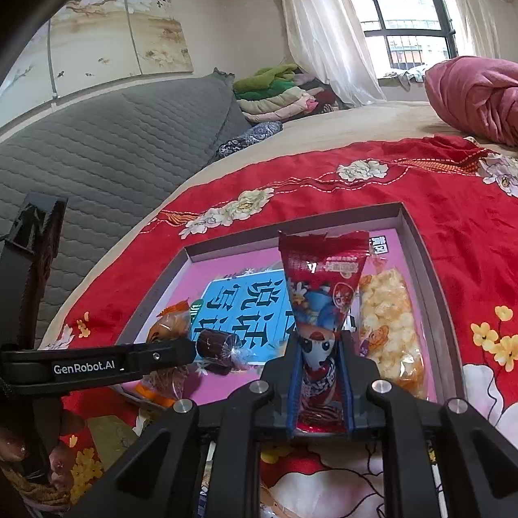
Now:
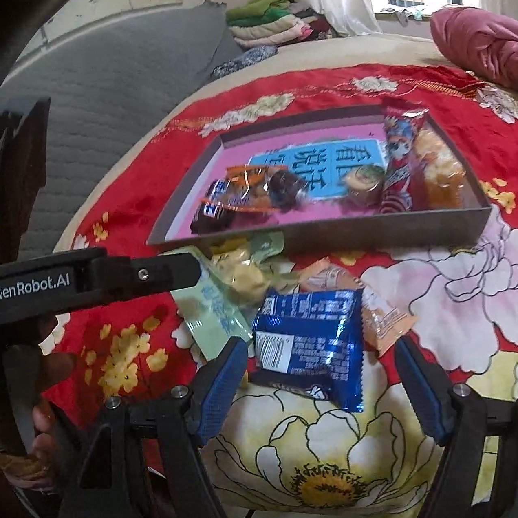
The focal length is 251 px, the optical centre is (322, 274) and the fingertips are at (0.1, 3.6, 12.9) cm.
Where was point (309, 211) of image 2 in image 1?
[242, 379]
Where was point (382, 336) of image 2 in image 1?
out of view
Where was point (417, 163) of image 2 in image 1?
[355, 350]
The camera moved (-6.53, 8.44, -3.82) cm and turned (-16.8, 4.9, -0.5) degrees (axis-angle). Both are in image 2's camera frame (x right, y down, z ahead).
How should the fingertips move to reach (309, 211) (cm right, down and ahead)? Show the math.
In image 1: (242, 379)
Lens distortion: too large to triangulate
Estimated depth ≈ 21.9 cm
Right of the camera = (x − centre x) × depth / focal length = (309 − 322) × 21.9 / 251 = -1.1 cm
Down from the camera = (y − centre y) × depth / focal length = (211 − 274) × 21.9 / 251 = -5.5 cm
From the fingertips = (right, down, depth) − fingertips = (-1.1, -5.5, 21.9) − (0.1, 3.6, 12.9) = (-1.2, -9.1, 9.0) cm
Is that point where the fingertips would close? no
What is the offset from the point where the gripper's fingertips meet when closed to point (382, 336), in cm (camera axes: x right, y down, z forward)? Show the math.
In image 1: out of view, so can't triangulate
Estimated depth ≈ 13.6 cm
Right of the camera ≈ 3.4 cm
Down from the camera ≈ 3.5 cm
From the fingertips = (right, down, depth) − fingertips = (3.4, 3.5, 13.6) − (0.1, 3.6, 12.9) = (3.3, -0.1, 0.7) cm
Is that point where the fingertips would close? maybe
